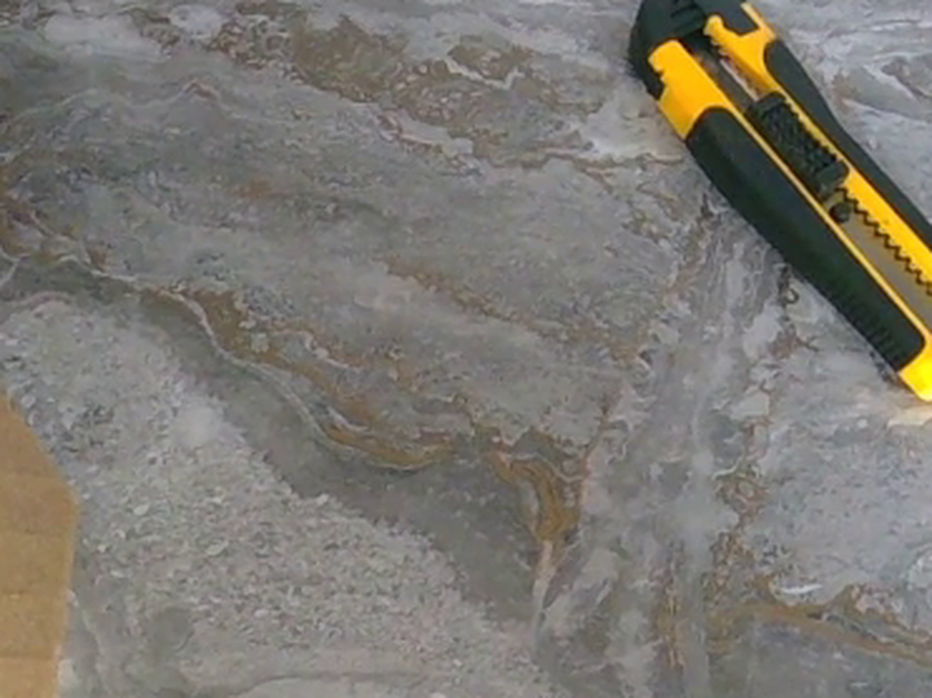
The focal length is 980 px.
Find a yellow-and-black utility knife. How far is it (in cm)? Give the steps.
Pixel: (732, 89)
Opposite edges: (812, 284), (911, 203)
Span in the image = sqrt((911 - 812)**2 + (284 - 203)**2) = 128 px
Physical span ~ 3.3 cm
Depth = focal length * physical span / span in the image = 980 * 3.3 / 128 = 25.3 cm
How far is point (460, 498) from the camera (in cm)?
25.5
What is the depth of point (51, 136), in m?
0.293
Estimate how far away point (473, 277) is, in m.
0.274
